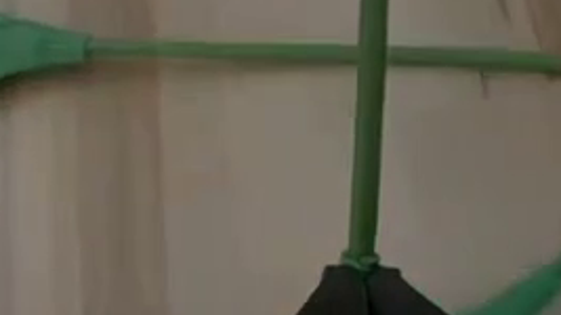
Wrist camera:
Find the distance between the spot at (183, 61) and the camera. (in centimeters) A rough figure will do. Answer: Approx. 21 cm
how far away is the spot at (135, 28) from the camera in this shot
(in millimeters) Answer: Approx. 215 mm
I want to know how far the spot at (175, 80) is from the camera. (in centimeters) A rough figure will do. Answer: Approx. 21 cm
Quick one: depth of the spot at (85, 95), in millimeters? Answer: Approx. 211 mm
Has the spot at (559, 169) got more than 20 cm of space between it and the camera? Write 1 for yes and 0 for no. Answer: 0
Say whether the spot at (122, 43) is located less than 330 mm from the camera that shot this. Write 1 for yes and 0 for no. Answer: 1
